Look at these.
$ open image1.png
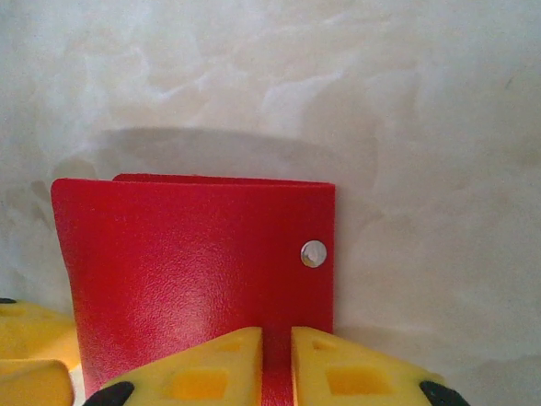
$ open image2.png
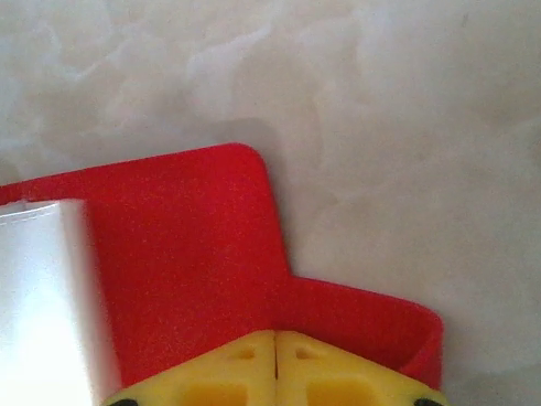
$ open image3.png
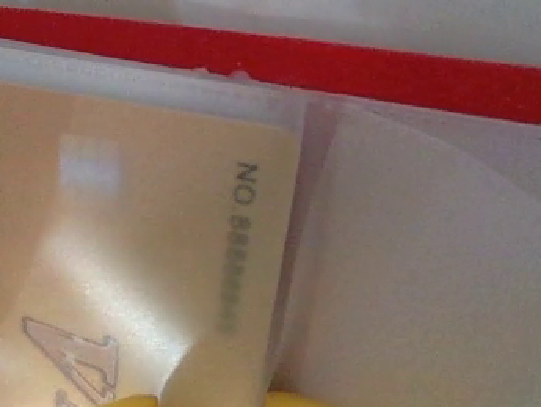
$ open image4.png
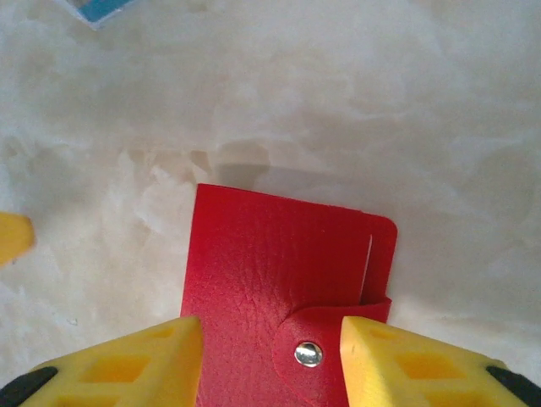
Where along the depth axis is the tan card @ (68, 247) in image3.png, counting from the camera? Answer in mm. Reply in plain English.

The tan card @ (68, 247) in image3.png has a depth from the camera of 87 mm.

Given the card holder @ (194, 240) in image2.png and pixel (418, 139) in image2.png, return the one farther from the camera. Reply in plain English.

Between the card holder @ (194, 240) in image2.png and pixel (418, 139) in image2.png, the one lying at greater depth is the card holder @ (194, 240) in image2.png.

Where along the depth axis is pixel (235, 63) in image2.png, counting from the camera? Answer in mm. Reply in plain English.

The distance from the camera to pixel (235, 63) in image2.png comes out to 87 mm.

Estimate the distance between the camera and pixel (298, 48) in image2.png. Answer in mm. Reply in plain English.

The estimated depth of pixel (298, 48) in image2.png from the camera is 80 mm.

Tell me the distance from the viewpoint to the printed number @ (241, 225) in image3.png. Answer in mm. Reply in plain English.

The distance between the lens and the printed number @ (241, 225) in image3.png is 82 mm.

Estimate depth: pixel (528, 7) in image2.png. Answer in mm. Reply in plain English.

Along the camera's viewing axis, pixel (528, 7) in image2.png is 62 mm out.

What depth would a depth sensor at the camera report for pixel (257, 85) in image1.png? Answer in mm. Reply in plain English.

Looking through the camera, pixel (257, 85) in image1.png is about 95 mm away.

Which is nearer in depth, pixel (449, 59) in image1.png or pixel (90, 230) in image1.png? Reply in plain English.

Comparing pixel (449, 59) in image1.png and pixel (90, 230) in image1.png, the smaller distance from the camera belongs to pixel (449, 59) in image1.png.

